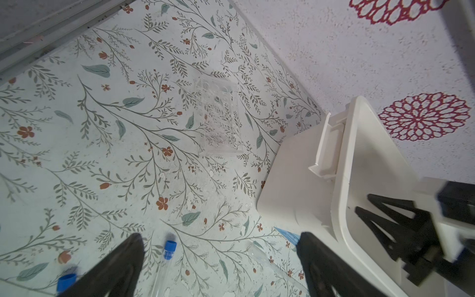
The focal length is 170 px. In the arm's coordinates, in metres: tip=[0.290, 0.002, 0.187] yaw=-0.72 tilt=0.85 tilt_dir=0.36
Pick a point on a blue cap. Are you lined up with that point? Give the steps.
Blue cap: at (66, 280)
Going straight down, the gripper lands at: (163, 213)
Gap right in the picture ~ -0.097 m
Gap up in the picture ~ -0.058 m
Picture right, in the arm's axes = (cos(yaw), sin(yaw)) = (cos(-0.72), sin(-0.72)) = (0.752, -0.659)
Picture up, in the arm's axes = (-sin(yaw), cos(yaw)) = (0.659, 0.752)
Move = gap right * picture right + gap up * picture up = -0.097 * (0.752, -0.659) + (-0.058) * (0.659, 0.752) = (-0.111, 0.020) m
Target = tip + move = (0.290, 0.002) + (-0.111, 0.020) = (0.179, 0.022) m
Length of the move = sqrt((-0.111)**2 + 0.020**2) = 0.113 m
Lined up (within 0.02 m)? 0.113 >= 0.02, so no
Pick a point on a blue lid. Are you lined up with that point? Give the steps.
Blue lid: at (170, 245)
Going straight down, the gripper lands at: (163, 213)
Gap right in the picture ~ 0.012 m
Gap up in the picture ~ -0.039 m
Picture right, in the arm's axes = (cos(yaw), sin(yaw)) = (cos(-0.72), sin(-0.72)) = (0.752, -0.659)
Picture up, in the arm's axes = (-sin(yaw), cos(yaw)) = (0.659, 0.752)
Move = gap right * picture right + gap up * picture up = 0.012 * (0.752, -0.659) + (-0.039) * (0.659, 0.752) = (-0.017, -0.037) m
Target = tip + move = (0.290, 0.002) + (-0.017, -0.037) = (0.273, -0.035) m
Length of the move = sqrt((-0.017)**2 + (-0.037)**2) = 0.041 m
Lined up (within 0.02 m)? 0.041 >= 0.02, so no
